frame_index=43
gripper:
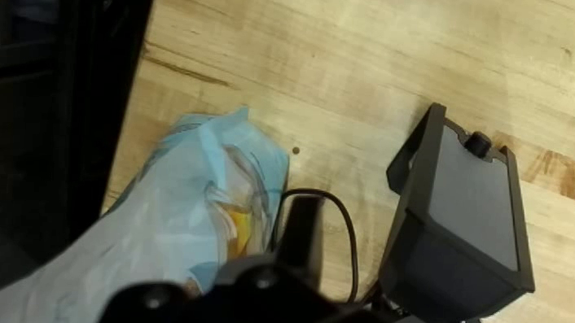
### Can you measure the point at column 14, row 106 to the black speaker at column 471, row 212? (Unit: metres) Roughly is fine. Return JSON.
{"estimate_m": 0.73}

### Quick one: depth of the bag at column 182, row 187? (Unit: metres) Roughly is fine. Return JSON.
{"estimate_m": 0.31}

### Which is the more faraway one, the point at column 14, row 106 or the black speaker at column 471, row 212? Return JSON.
{"estimate": "point at column 14, row 106"}

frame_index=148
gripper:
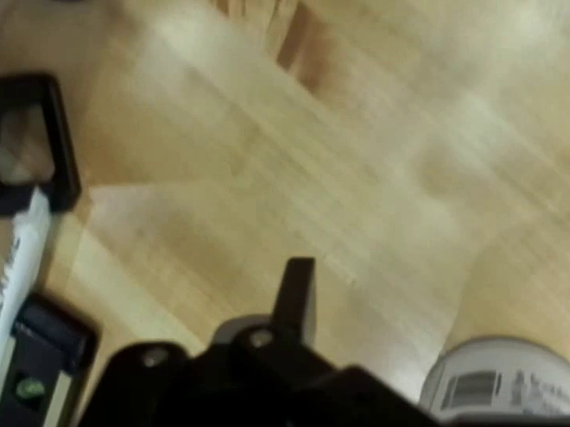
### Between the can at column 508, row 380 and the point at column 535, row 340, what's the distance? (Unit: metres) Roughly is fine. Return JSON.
{"estimate_m": 0.04}

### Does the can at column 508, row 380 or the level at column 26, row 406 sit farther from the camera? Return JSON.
{"estimate": "level"}

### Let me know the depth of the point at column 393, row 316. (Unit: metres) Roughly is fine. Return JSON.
{"estimate_m": 0.25}

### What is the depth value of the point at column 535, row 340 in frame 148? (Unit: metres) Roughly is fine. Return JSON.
{"estimate_m": 0.22}

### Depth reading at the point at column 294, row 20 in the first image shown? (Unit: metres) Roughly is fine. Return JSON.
{"estimate_m": 0.40}

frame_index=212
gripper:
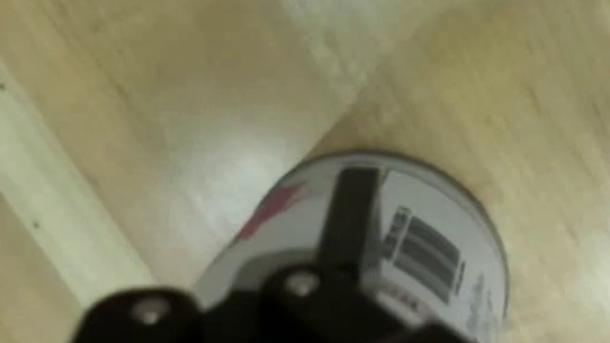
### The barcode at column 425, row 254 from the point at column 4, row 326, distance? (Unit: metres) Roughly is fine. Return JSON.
{"estimate_m": 0.15}

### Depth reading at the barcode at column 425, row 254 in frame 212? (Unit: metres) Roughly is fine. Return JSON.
{"estimate_m": 0.18}

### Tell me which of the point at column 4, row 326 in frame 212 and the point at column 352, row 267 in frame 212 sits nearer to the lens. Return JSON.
{"estimate": "point at column 352, row 267 in frame 212"}

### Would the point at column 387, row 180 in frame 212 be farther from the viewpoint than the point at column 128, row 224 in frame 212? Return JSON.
{"estimate": false}

